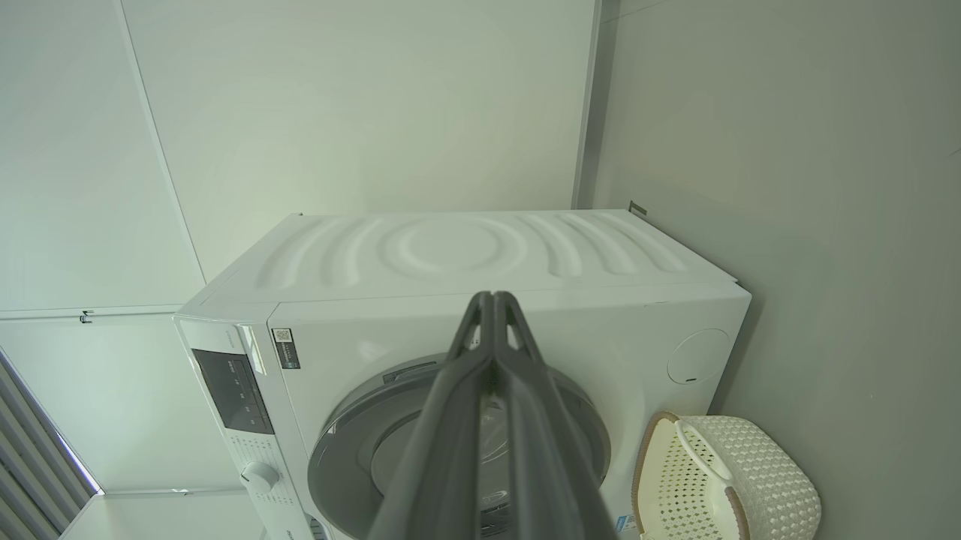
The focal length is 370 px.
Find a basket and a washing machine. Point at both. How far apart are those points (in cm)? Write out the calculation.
Basket: at (739, 477), depth ≈ 47.0 cm
Washing machine: at (318, 328), depth ≈ 47.0 cm
Difference across the image ≈ 57.9 cm
Depth difference = 47.0 - 47.0 = 0.0 cm
Total distance = √(difference across the image² + depth difference²) = √(57.9² + 0.0²) = 57.9 cm
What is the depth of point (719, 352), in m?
0.578
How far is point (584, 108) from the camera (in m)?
0.996
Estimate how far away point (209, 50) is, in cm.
82.7
